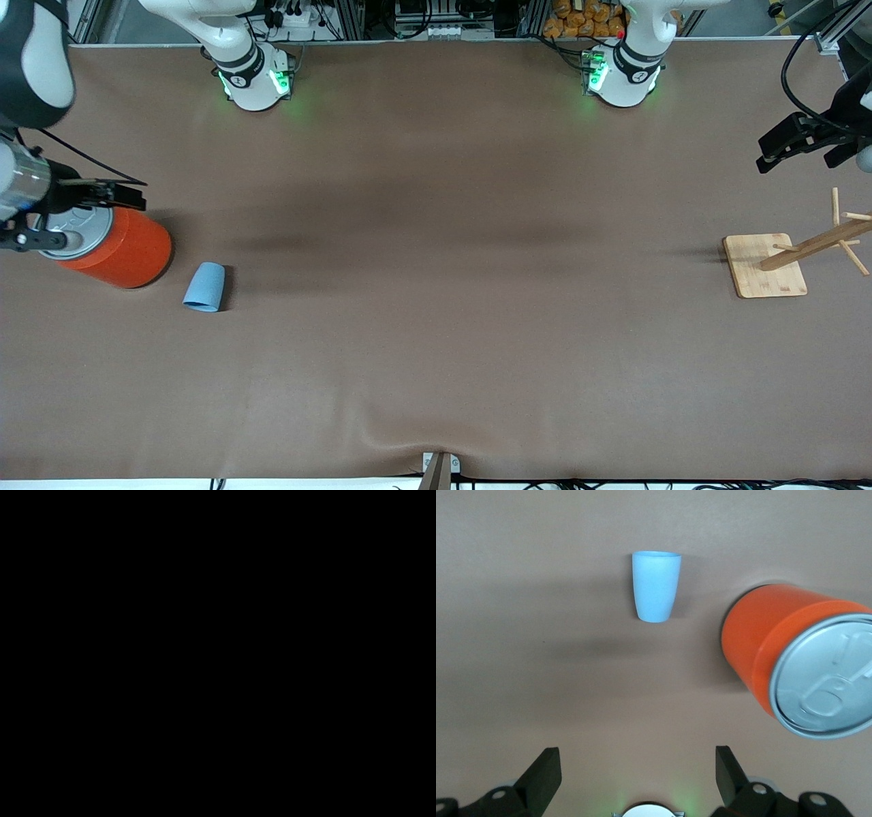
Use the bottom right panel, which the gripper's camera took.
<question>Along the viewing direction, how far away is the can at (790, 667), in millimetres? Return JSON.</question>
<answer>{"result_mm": 303}</answer>
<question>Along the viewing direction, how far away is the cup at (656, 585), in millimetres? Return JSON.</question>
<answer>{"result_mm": 399}</answer>
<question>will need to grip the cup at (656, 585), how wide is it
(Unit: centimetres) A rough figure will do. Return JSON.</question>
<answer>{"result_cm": 7}</answer>
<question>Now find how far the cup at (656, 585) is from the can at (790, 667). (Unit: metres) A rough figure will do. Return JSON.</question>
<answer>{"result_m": 0.22}</answer>
